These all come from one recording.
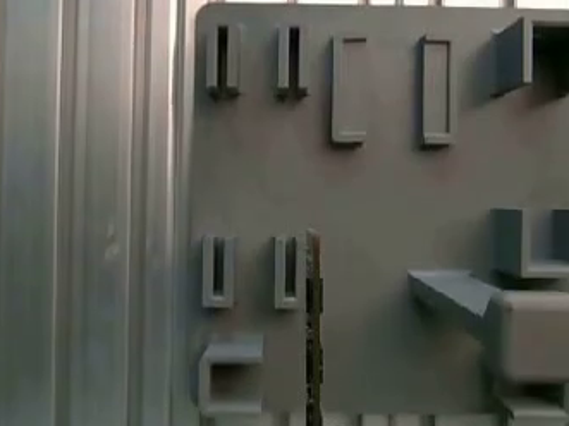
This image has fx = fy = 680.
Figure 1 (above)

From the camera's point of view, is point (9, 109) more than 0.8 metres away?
No.
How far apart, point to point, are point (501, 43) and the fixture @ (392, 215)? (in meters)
0.105
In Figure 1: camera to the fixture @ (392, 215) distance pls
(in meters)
0.361
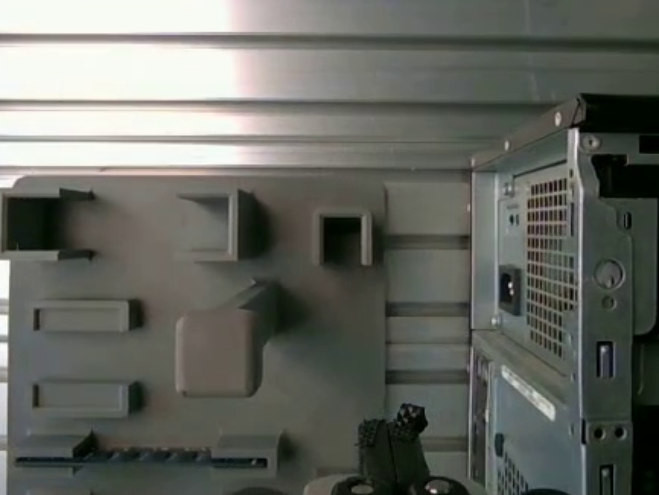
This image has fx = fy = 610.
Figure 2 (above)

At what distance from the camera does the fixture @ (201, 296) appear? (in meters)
0.355
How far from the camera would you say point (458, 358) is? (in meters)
0.359
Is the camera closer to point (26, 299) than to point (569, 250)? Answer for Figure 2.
No.
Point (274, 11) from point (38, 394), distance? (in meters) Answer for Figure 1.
0.241
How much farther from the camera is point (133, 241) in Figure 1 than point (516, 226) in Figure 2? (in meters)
0.053
